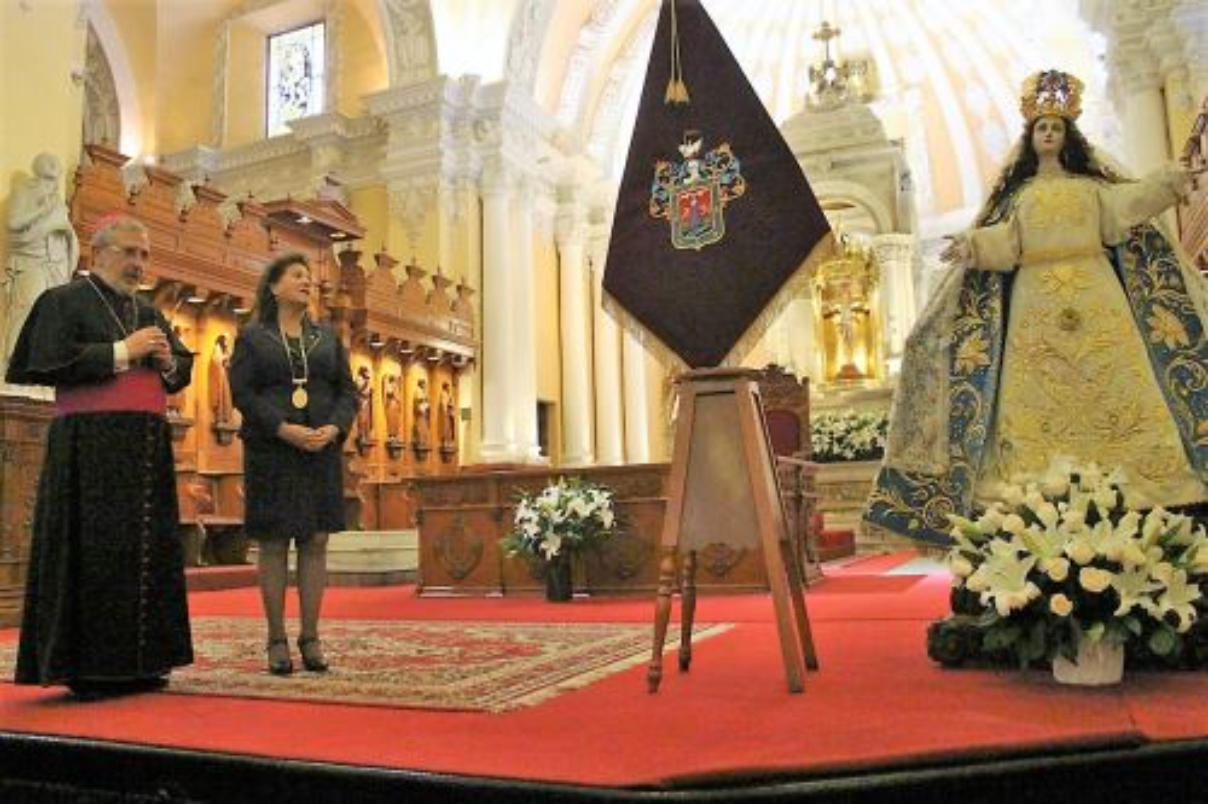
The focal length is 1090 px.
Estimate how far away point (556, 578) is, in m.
7.68
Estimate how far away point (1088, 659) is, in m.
3.31
